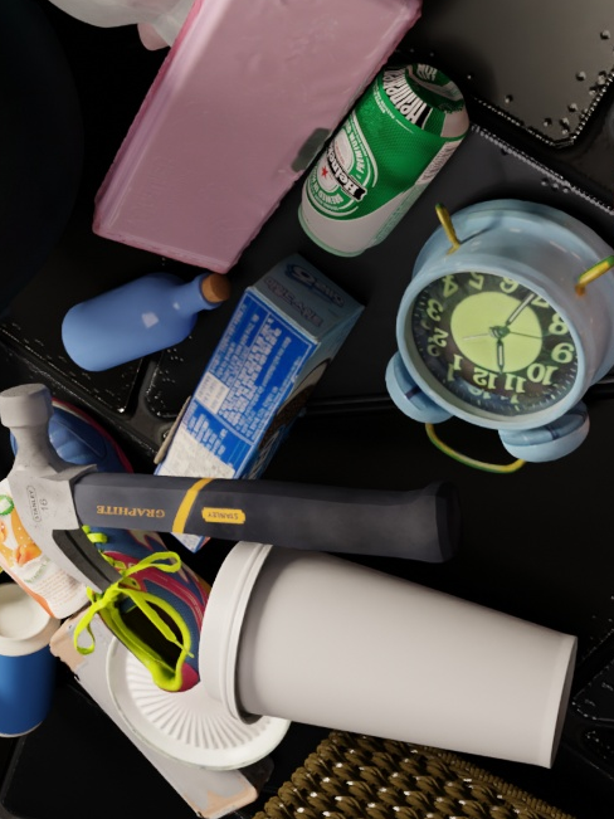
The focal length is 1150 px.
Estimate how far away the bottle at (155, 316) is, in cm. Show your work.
Opposite edges: (63, 345), (229, 285)
Real size parallel to the image plane ≈ 11.3 cm
Apparent size = √((229 − 63)² + (345 − 285)²) = 177 px
Depth = focal length × real size ÷ apparent size = 1150 × 11.3 ÷ 177 = 73.4 cm
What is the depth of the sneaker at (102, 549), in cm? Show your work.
Opposite edges: (0, 410), (195, 658)
Real size parallel to the image plane ≈ 23.0 cm
Apparent size = √((195 − 0)² + (658 − 410)²) = 315 px
Depth = focal length × real size ÷ apparent size = 1150 × 23.0 ÷ 315 = 84.0 cm
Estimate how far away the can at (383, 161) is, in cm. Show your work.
Opposite edges: (444, 73), (316, 245)
Real size parallel to the image plane ≈ 10.9 cm
Apparent size = √((444 − 316)² + (245 − 73)²) = 214 px
Depth = focal length × real size ÷ apparent size = 1150 × 10.9 ÷ 214 = 58.6 cm
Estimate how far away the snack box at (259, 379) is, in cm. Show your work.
Opposite edges: (304, 258), (172, 476)
Real size parallel to the image plane ≈ 16.3 cm
Apparent size = √((304 − 172)² + (476 − 258)²) = 255 px
Depth = focal length × real size ÷ apparent size = 1150 × 16.3 ÷ 255 = 73.5 cm
